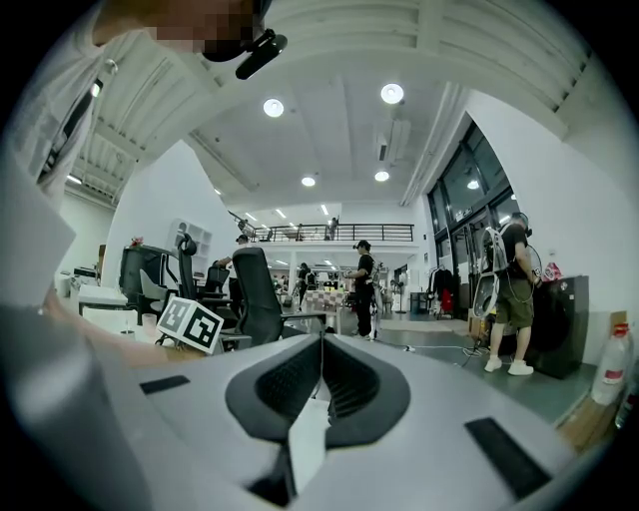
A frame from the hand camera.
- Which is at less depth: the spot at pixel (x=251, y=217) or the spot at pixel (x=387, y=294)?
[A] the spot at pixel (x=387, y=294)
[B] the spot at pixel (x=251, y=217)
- [A]
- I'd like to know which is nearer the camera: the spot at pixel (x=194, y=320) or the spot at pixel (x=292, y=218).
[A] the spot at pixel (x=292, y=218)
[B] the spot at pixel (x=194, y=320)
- [B]
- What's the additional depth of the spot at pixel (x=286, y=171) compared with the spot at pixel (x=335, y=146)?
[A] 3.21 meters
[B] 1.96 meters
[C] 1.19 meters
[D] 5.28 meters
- [C]
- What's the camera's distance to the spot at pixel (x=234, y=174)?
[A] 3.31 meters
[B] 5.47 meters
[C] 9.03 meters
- [B]
